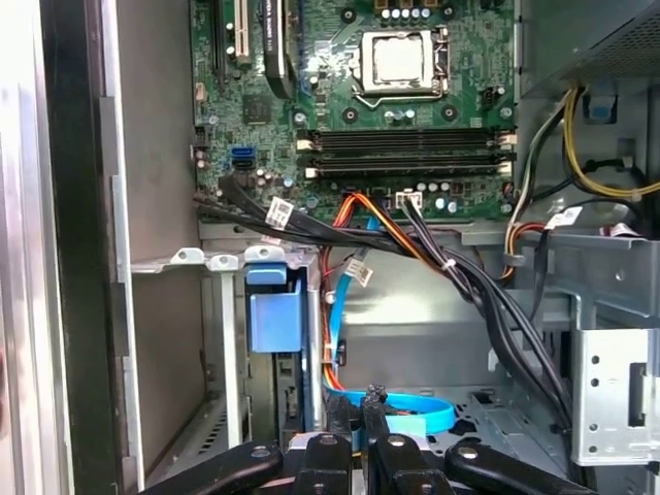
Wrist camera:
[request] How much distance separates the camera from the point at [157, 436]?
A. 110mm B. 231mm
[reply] B
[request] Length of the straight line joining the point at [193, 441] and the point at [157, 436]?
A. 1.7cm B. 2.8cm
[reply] B
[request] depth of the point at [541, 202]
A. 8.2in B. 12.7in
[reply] B
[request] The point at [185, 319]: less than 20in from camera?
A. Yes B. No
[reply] A
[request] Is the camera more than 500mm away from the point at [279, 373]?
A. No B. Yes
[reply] A
